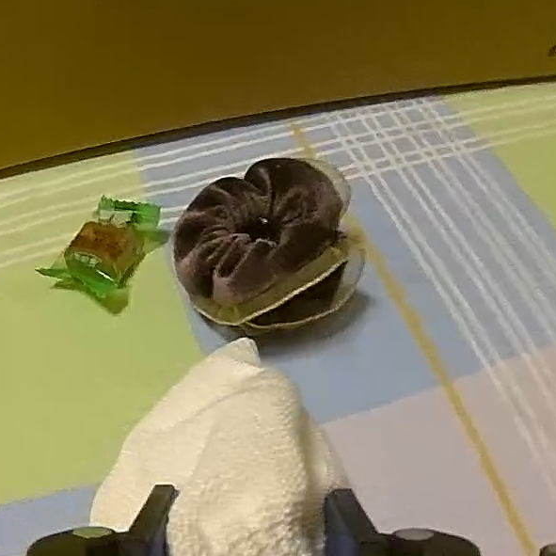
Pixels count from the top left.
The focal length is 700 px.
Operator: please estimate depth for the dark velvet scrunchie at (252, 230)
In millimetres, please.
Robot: about 225mm
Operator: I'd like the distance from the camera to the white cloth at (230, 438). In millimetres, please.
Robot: about 142mm
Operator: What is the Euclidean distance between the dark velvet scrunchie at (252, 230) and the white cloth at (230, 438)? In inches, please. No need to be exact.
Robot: about 4in
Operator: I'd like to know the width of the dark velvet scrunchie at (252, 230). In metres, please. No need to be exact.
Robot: about 0.06m
